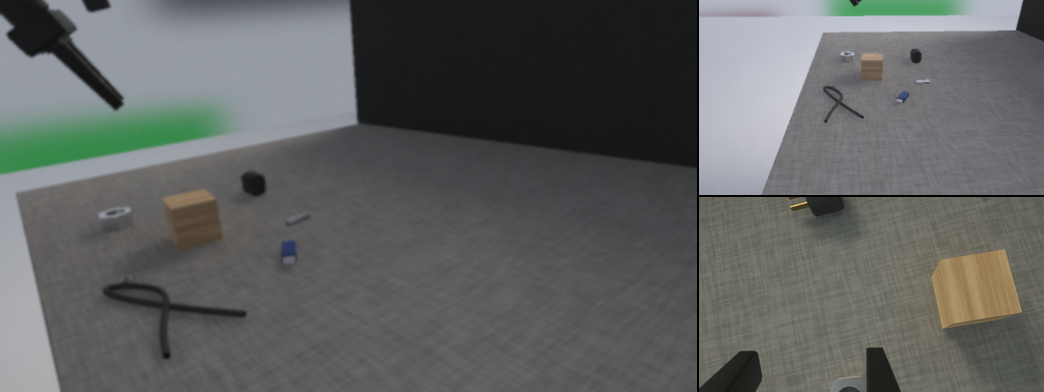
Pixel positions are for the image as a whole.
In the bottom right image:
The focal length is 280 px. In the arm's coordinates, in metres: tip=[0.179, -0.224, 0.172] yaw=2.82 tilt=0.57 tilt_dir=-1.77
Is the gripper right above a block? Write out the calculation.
Block: pixel (975, 289)
Where the gripper would land: (860, 357)
Error right in the image ≈ 0.097 m
Error up in the image ≈ 0.051 m
Image right, in the arm's axes = (cos(yaw), sin(yaw)) = (cos(2.82), sin(2.82)) = (-0.949, 0.316)
Image up, in the arm's axes = (-sin(yaw), cos(yaw)) = (-0.316, -0.949)
Move = error right * image right + error up * image up = 0.097 * (-0.949, 0.316) + 0.051 * (-0.316, -0.949) = (-0.108, -0.018) m
New position = tip + move = (0.179, -0.224) + (-0.108, -0.018) = (0.071, -0.242) m
Length of the move = sqrt((-0.108)^2 + (-0.018)^2) = 0.109 m
Lined up (within 0.02 m)? 0.109 >= 0.02, so no
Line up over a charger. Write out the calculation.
Charger: pixel (820, 205)
Where the gripper would land: (860, 357)
Error right in the image ≈ -0.034 m
Error up in the image ≈ 0.147 m
Image right, in the arm's axes = (cos(yaw), sin(yaw)) = (cos(2.82), sin(2.82)) = (-0.949, 0.316)
Image up, in the arm's axes = (-sin(yaw), cos(yaw)) = (-0.316, -0.949)
Move = error right * image right + error up * image up = -0.034 * (-0.949, 0.316) + 0.147 * (-0.316, -0.949) = (-0.014, -0.150) m
New position = tip + move = (0.179, -0.224) + (-0.014, -0.150) = (0.165, -0.374) m
Length of the move = sqrt((-0.014)^2 + (-0.150)^2) = 0.151 m
Lined up already (within 0.02 m)? 0.151 >= 0.02, so no
